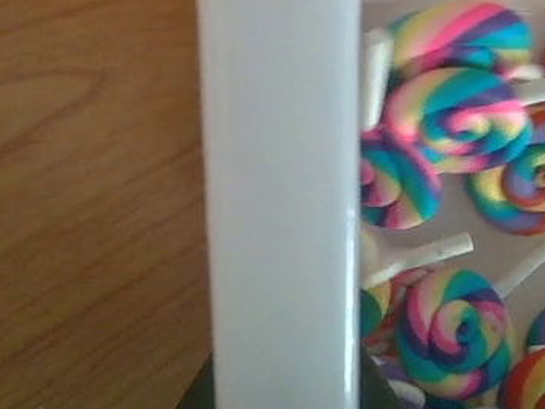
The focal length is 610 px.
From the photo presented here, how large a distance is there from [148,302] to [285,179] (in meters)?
0.06

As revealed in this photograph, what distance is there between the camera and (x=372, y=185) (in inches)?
4.48

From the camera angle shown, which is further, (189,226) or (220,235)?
(189,226)

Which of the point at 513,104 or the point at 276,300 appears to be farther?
the point at 513,104

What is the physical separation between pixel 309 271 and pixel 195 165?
0.176 feet

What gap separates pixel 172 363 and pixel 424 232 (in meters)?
0.06

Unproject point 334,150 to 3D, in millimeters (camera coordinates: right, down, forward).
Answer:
(6, -5, 60)

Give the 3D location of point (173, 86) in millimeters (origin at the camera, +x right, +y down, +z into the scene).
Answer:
(-17, -21, 105)

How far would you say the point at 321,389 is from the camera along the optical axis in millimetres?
65

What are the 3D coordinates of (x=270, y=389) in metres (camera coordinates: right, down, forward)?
(0.000, 0.019, 0.064)

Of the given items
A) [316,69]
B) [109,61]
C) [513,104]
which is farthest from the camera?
[513,104]

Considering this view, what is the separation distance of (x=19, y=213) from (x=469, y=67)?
8.3cm

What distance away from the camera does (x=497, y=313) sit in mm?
130

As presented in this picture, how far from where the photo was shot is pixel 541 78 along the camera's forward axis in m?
0.12

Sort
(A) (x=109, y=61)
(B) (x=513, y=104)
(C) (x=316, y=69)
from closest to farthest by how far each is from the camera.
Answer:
(C) (x=316, y=69), (A) (x=109, y=61), (B) (x=513, y=104)

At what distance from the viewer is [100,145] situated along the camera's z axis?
0.10m

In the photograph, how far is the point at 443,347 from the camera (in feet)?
0.41

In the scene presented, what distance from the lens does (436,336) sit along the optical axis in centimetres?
12.5

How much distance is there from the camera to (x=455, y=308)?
0.13m

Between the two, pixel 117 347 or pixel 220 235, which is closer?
pixel 220 235

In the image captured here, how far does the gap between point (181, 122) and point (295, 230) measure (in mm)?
52

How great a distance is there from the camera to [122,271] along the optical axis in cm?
10.6
